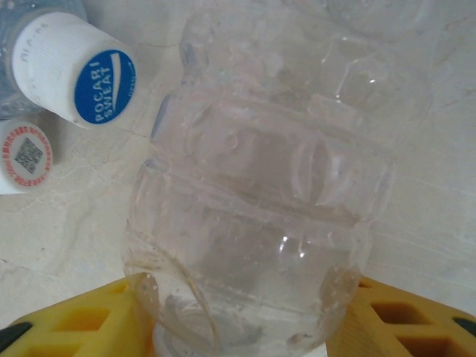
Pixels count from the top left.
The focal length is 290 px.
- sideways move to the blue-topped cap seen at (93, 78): Left 1.7 in
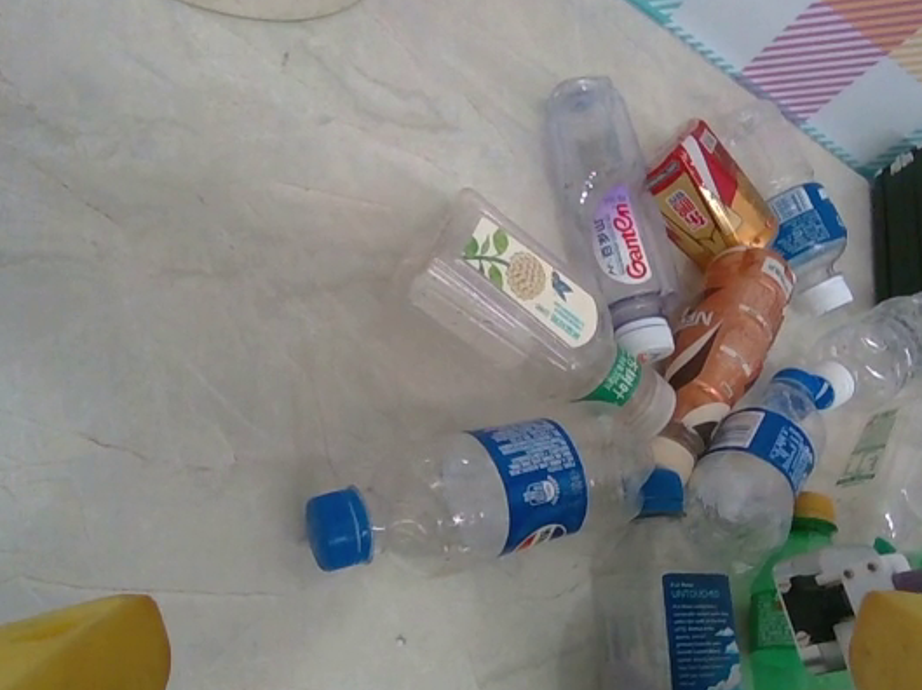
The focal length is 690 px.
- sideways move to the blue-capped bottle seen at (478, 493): Left 0.4 in
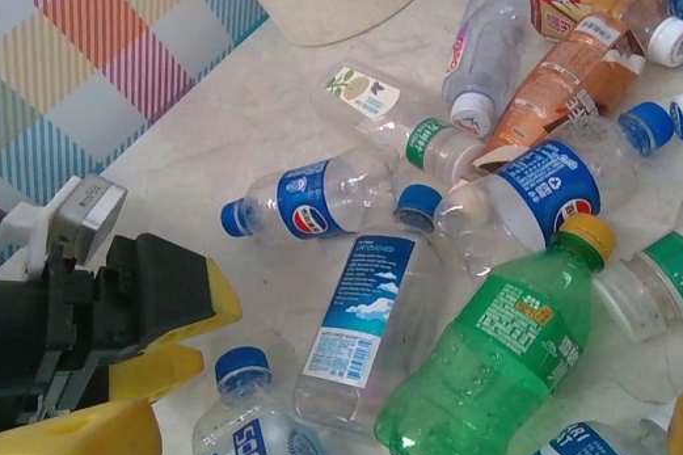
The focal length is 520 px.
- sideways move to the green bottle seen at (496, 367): Right 1.6 in
